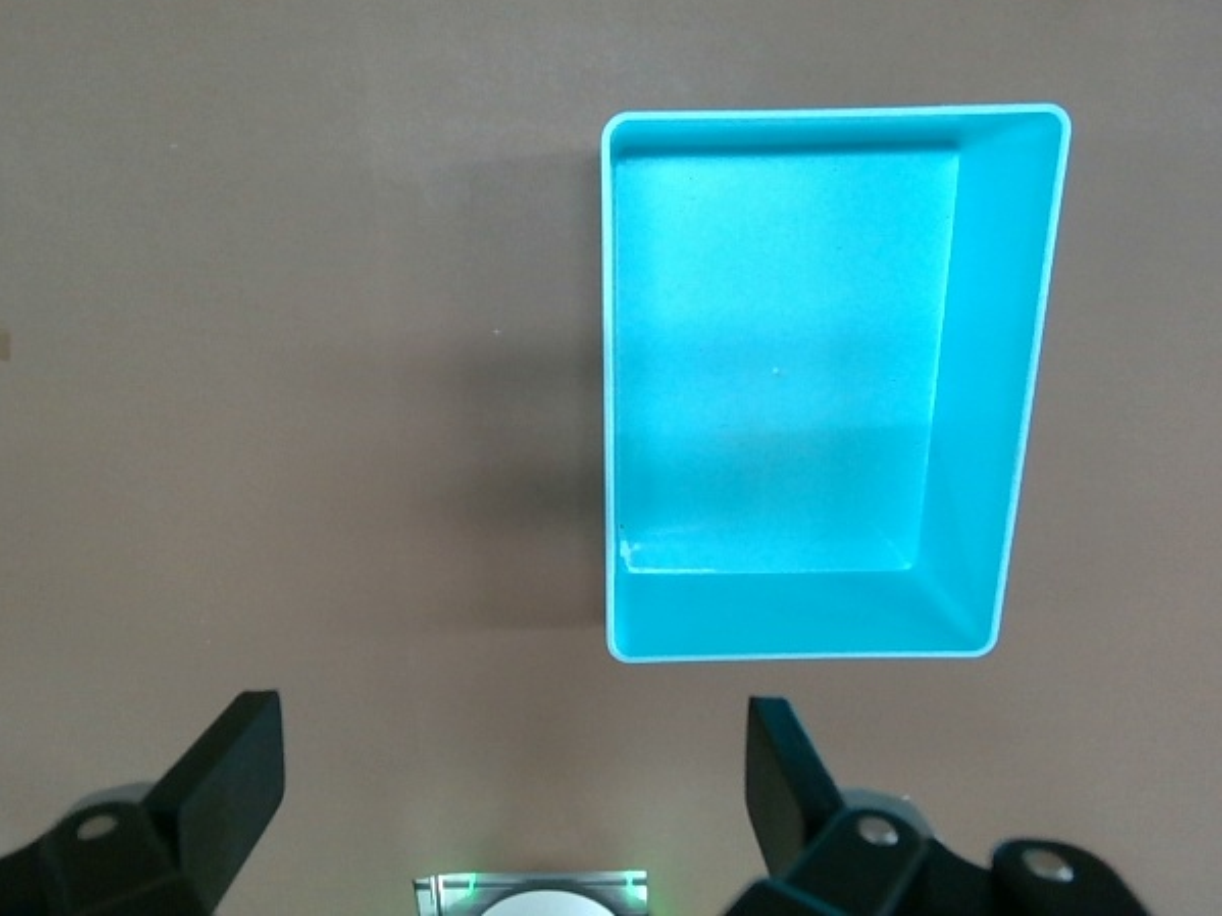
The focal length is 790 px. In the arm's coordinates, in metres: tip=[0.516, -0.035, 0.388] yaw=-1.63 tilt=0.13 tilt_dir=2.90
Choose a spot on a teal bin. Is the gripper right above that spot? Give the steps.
Teal bin: at (829, 274)
Going straight down, the gripper lands at: (565, 376)
Gap right in the picture: about 0.175 m
Gap up in the picture: about 0.067 m
Picture right, in the arm's axes = (cos(yaw), sin(yaw)) = (cos(-1.63), sin(-1.63)) = (-0.059, -0.998)
Picture up, in the arm's axes = (-sin(yaw), cos(yaw)) = (0.998, -0.059)
Move = gap right * picture right + gap up * picture up = 0.175 * (-0.059, -0.998) + 0.067 * (0.998, -0.059) = (0.057, -0.179) m
Goal = tip + move = (0.516, -0.035) + (0.057, -0.179) = (0.573, -0.214) m
Distance to move = sqrt(0.057^2 + (-0.179)^2) = 0.188 m
Lined up (within 0.02 m)? 0.188 >= 0.02, so no
